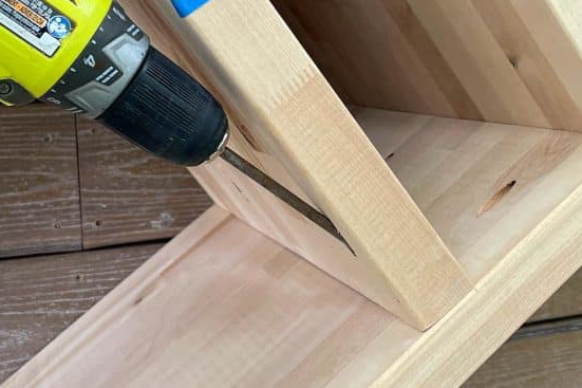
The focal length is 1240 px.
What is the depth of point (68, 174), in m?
0.97
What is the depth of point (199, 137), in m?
0.67
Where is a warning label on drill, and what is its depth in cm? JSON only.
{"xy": [11, 3], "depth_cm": 59.9}
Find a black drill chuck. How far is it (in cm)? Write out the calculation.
Location: (168, 113)
Edge pixels: (127, 86), (220, 147)
Size in pixels = √((220 − 127)² + (147 − 86)²) = 111 px
Physical size ≈ 5.9 cm
Depth = focal length × physical size / size in pixels = 1240 × 5.9 / 111 = 65.9 cm
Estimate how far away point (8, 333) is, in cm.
97.6
